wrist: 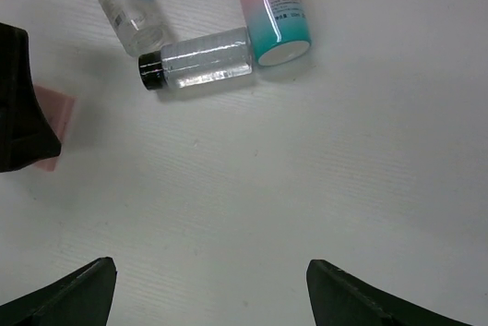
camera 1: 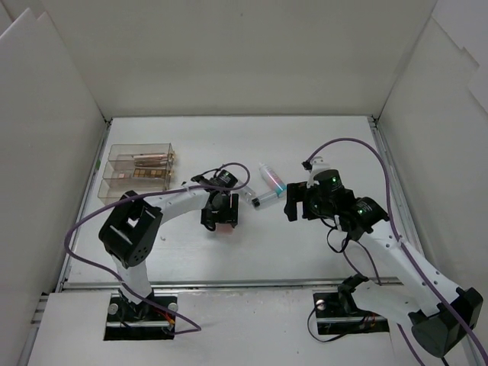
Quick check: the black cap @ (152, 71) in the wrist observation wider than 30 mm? No
